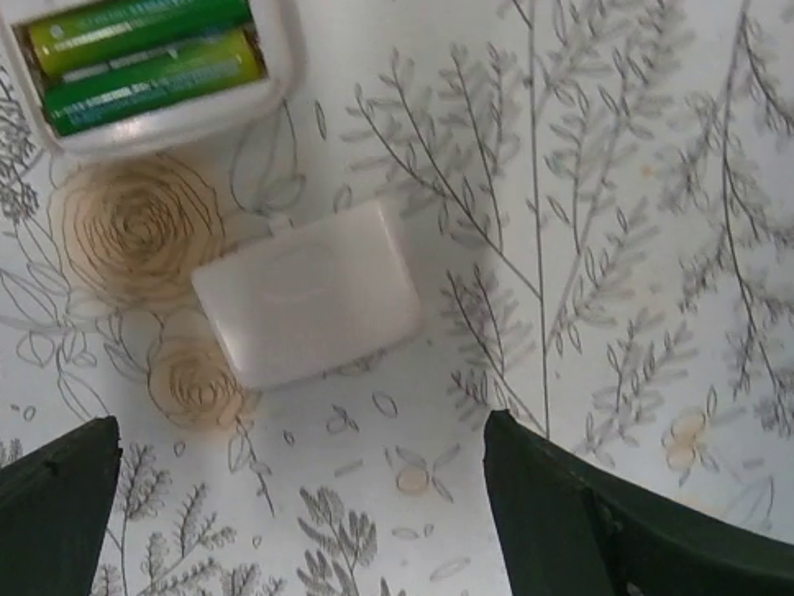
1. remaining end effector advance to the green battery at x=159, y=15? Roughly is fine.
around 0.04 m
2. Give me the side offset to the green battery at x=159, y=15, measured from the fingertips. Roughly is fine.
0.03 m to the left
